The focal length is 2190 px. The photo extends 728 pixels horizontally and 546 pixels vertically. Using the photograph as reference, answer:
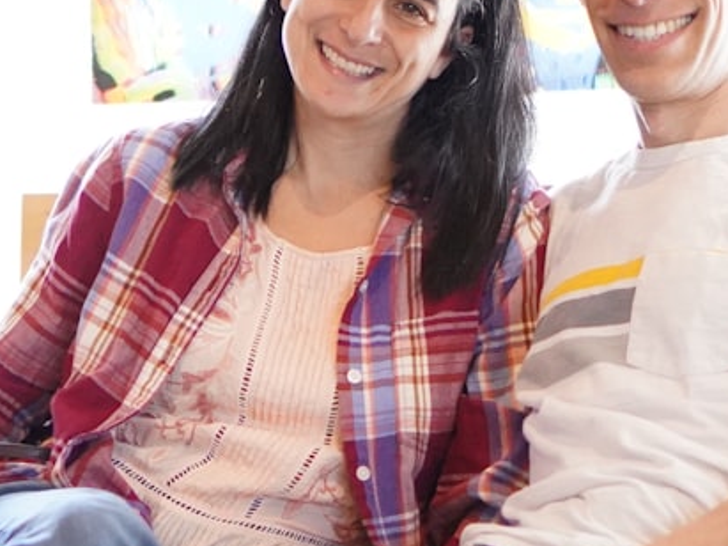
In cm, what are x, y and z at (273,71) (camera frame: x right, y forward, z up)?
(-11, 257, 23)

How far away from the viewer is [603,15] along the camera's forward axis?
90.8 inches

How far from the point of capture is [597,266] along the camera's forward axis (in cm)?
226

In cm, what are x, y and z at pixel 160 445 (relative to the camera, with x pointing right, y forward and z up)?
(-23, 242, -19)

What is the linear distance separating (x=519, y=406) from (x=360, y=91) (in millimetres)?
396

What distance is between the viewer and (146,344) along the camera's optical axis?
2.43 meters

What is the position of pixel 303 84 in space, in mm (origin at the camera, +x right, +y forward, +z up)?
(-67, 2450, 210)

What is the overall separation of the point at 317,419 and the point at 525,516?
31 centimetres

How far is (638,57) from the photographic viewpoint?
2.26 meters

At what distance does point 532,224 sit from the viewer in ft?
8.12

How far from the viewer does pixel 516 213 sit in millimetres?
2487

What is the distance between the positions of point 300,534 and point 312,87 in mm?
495

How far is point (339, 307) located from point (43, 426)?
401 millimetres

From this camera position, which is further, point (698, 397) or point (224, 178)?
point (224, 178)

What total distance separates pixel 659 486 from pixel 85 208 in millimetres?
810

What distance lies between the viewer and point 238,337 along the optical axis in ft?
7.94

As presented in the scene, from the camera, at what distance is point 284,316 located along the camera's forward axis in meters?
2.42

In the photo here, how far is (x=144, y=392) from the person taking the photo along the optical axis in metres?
2.40

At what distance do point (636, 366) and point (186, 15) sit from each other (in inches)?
52.4
